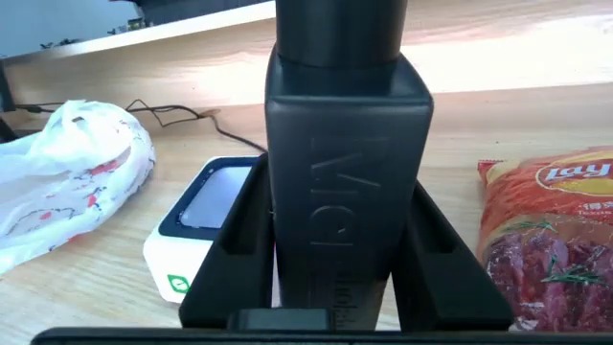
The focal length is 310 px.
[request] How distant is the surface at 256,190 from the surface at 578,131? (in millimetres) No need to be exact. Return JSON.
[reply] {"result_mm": 377}
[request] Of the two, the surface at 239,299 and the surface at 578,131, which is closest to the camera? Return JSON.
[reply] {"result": "surface at 239,299"}
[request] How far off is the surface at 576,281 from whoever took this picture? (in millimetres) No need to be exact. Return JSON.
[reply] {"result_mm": 137}
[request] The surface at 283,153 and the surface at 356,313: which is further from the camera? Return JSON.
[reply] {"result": "surface at 356,313"}
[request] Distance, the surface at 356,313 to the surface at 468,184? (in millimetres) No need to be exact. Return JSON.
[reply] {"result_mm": 226}
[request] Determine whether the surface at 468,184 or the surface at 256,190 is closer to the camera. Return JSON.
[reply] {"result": "surface at 256,190"}
